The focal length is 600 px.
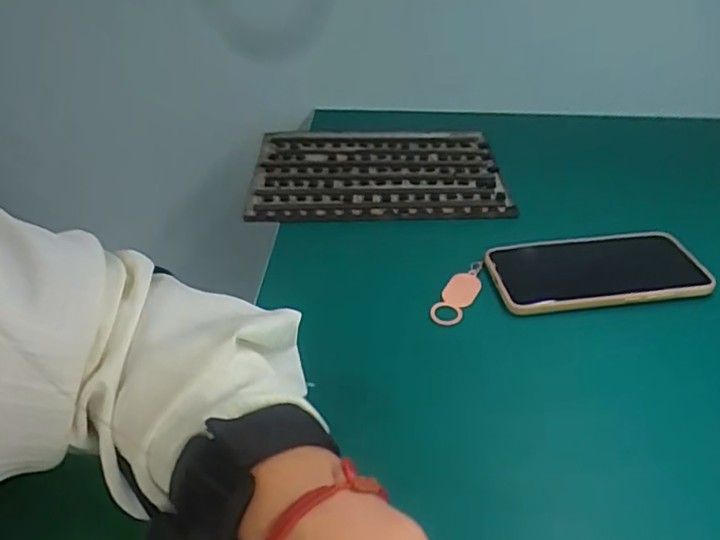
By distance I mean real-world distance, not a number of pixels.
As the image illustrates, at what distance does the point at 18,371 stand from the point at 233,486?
9.9 cm

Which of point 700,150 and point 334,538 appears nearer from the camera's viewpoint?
point 334,538

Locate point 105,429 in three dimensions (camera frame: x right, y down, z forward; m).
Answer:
(-0.109, 0.069, 0.264)

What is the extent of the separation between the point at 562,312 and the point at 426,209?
167 millimetres

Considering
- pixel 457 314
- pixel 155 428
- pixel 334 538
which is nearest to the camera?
pixel 334 538

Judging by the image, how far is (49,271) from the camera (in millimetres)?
254

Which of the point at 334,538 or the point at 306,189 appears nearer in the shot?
the point at 334,538

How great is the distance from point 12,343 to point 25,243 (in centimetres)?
4.7

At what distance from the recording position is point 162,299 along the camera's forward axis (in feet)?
0.953

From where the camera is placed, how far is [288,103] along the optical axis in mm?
784

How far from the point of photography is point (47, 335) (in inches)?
9.42

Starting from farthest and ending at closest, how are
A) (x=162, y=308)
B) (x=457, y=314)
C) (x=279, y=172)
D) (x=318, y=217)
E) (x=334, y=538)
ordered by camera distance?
(x=279, y=172) → (x=318, y=217) → (x=457, y=314) → (x=162, y=308) → (x=334, y=538)

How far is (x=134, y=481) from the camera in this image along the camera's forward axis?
0.271 meters

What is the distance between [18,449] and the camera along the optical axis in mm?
257

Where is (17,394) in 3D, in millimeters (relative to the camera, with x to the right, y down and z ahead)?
(-134, 49, 240)

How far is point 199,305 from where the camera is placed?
28.6 centimetres

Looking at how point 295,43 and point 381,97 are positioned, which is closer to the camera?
point 295,43

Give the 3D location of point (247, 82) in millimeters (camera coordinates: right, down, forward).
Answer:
(-147, -246, 796)

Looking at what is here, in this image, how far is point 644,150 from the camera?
627mm

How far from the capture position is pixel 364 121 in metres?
0.769

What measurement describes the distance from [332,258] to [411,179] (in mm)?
115

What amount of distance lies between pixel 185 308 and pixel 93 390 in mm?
52

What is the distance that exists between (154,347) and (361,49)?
12.62 inches
